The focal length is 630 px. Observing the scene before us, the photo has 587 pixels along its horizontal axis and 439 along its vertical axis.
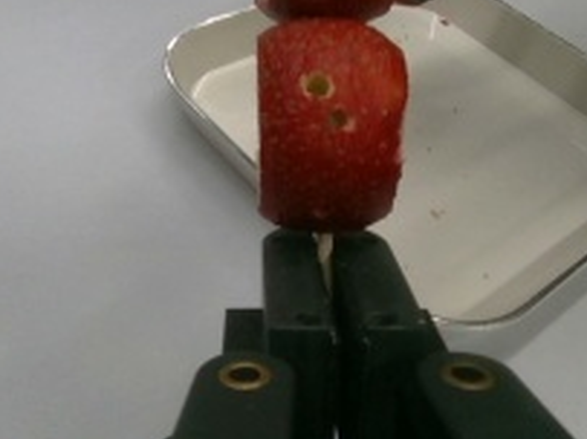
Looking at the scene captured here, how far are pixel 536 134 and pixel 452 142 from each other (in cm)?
3.6

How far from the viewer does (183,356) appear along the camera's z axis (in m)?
0.165

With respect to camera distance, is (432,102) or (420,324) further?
(432,102)

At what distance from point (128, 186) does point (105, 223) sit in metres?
0.017

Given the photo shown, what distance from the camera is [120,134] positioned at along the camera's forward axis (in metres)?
0.216

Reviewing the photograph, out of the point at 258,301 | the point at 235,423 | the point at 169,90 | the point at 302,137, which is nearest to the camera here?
the point at 235,423

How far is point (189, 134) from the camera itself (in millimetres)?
221

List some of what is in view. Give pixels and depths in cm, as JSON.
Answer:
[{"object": "shallow metal tray", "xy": [568, 154], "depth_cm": 24.1}]

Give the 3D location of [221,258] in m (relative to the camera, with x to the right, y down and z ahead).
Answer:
(-0.022, 0.012, 0.188)

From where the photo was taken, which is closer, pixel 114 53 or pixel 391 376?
pixel 391 376

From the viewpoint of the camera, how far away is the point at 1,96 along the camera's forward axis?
21.9 cm

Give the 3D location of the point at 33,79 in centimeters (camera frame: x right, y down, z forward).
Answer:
(-9.6, -5.2, 22.8)

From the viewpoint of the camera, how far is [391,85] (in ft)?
0.291

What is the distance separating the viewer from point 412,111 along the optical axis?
0.242 m

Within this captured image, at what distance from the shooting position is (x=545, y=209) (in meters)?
0.220

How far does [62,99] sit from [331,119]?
16.5 centimetres

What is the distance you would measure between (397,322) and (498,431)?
0.019 metres

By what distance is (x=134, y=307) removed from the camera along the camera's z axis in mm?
172
